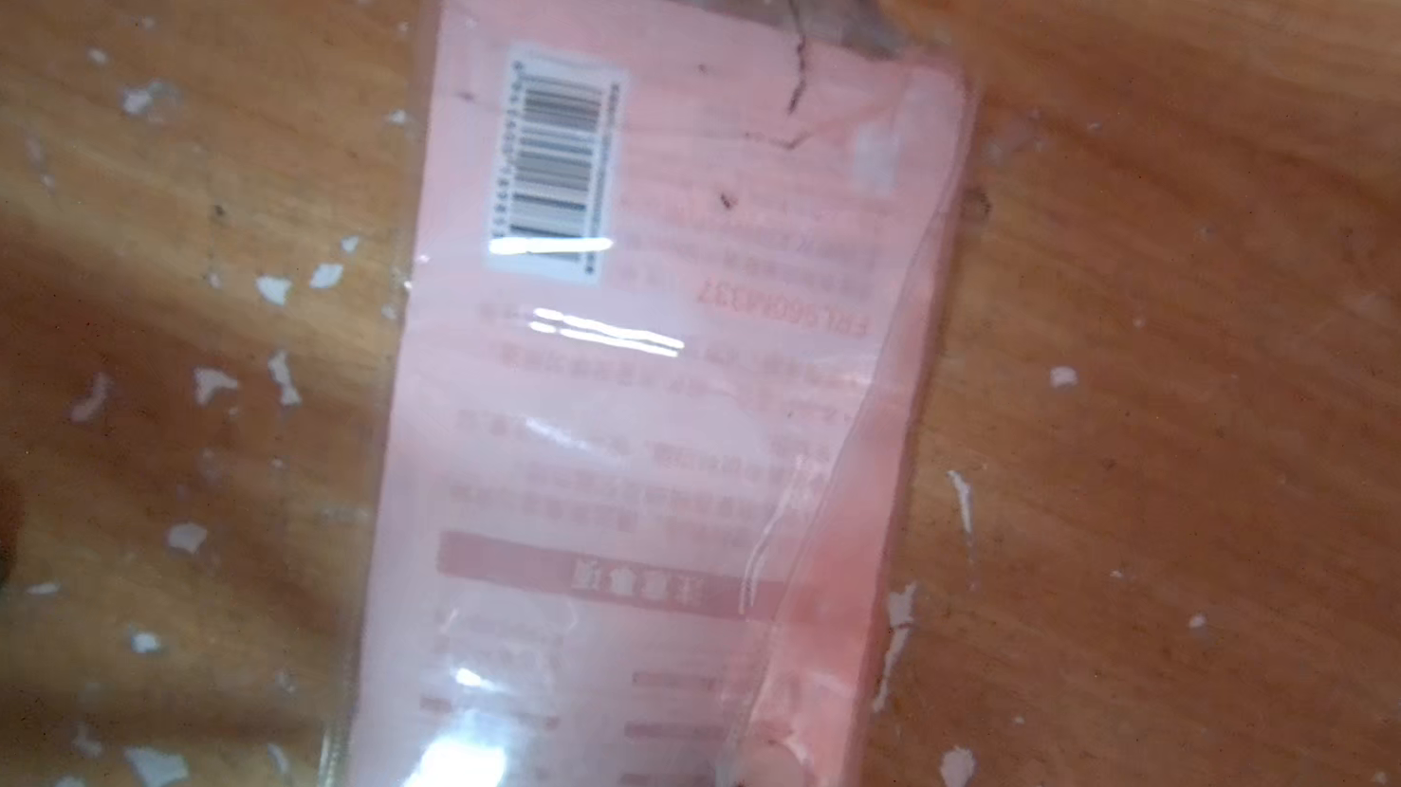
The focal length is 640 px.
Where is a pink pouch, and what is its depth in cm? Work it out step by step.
Location: (687, 222)
Opposite edges: (382, 488), (883, 563)
Apparent size = √((883 − 382)² + (563 − 488)²) = 507 px
Actual size ≈ 8.2 cm
Depth = focal length × actual size ÷ apparent size = 640 × 8.2 ÷ 507 = 10.4 cm
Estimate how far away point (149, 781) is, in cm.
10.0
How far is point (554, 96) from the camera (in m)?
0.101
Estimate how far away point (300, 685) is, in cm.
10.1
